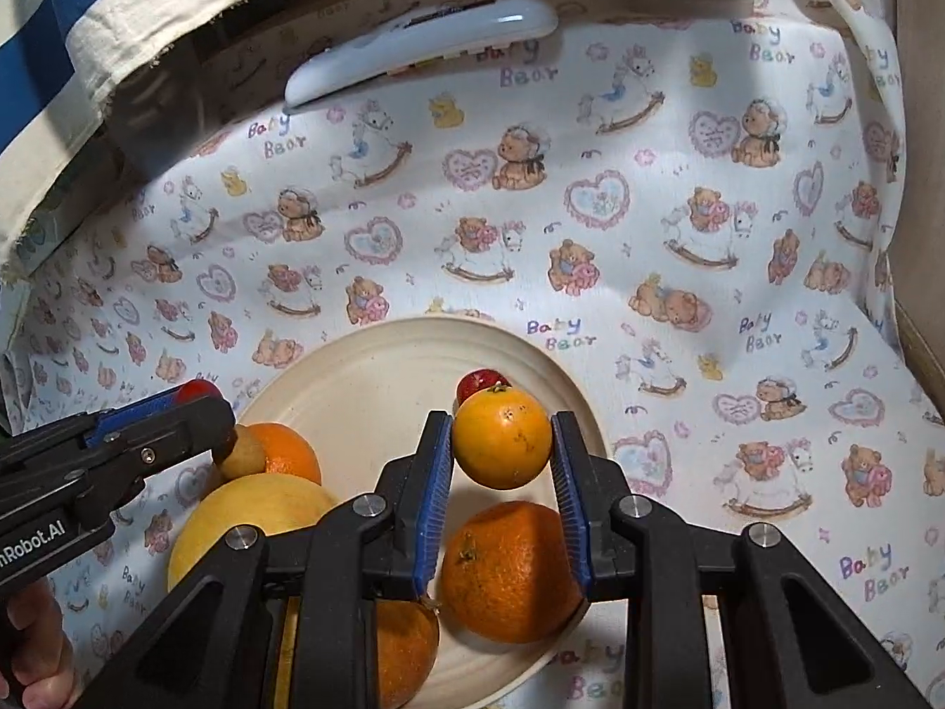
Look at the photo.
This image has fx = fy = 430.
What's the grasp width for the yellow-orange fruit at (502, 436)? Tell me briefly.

26 mm or so.

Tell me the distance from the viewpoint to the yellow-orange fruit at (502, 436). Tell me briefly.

Depth: 105 mm.

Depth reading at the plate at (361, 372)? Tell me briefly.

Its depth is about 226 mm.

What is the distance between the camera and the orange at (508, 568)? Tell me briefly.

Around 108 mm.

